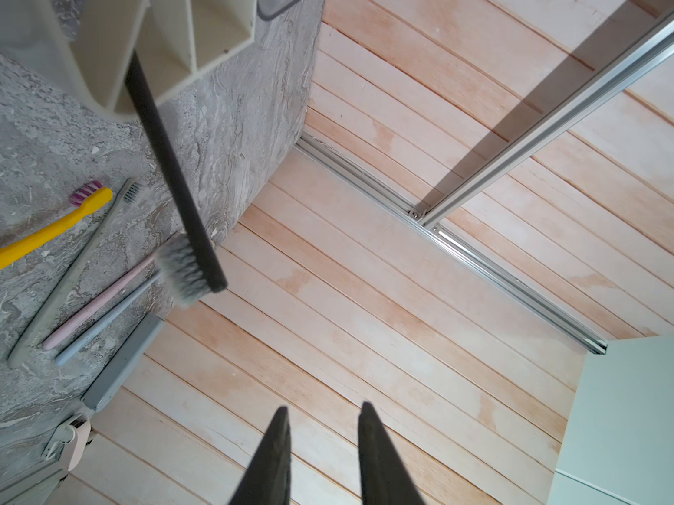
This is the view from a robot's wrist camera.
Relative to the jaws, the side-to-side position of the cream-white toothbrush holder at <105, 43> is 0.055 meters to the left.
The fingertips would come level with the cream-white toothbrush holder at <105, 43> after a forward move of 0.024 meters.
